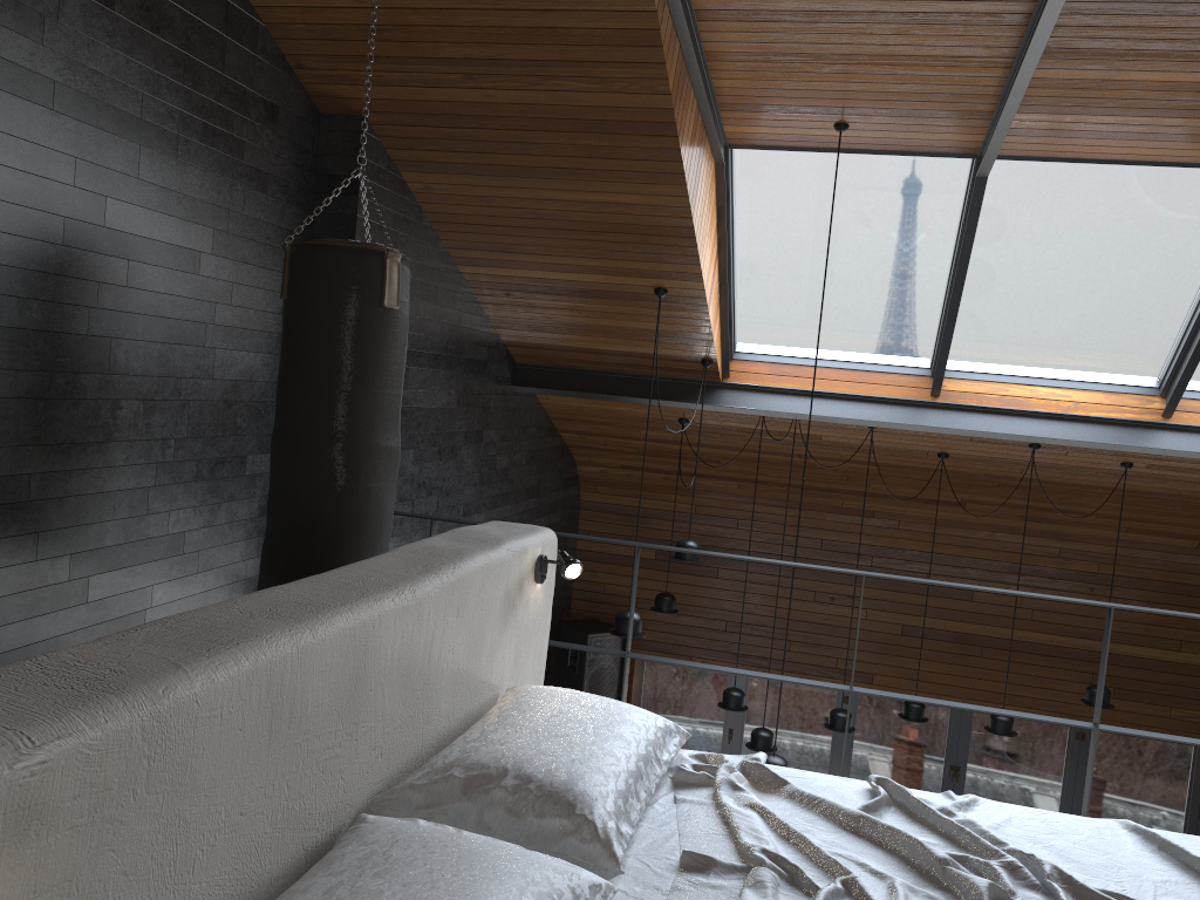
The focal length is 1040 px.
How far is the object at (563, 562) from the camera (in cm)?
298.1
